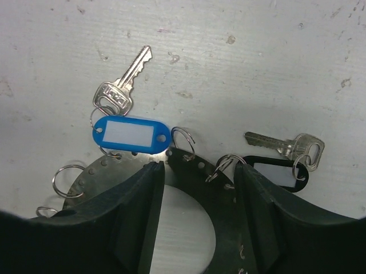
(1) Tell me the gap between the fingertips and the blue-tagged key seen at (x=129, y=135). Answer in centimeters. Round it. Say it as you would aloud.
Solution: Five centimetres
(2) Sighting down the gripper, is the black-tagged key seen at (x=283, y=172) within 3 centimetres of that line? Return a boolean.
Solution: False
